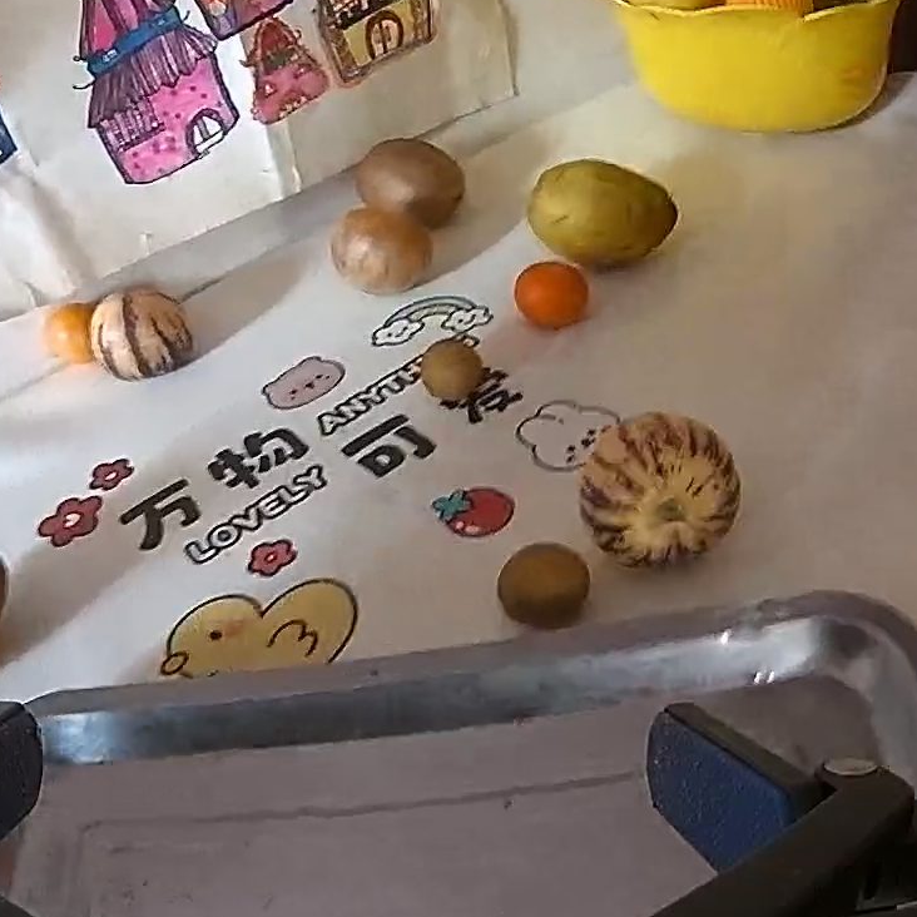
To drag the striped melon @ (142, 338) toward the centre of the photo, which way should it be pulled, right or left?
right
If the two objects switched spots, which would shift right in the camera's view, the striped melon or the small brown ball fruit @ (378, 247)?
the striped melon
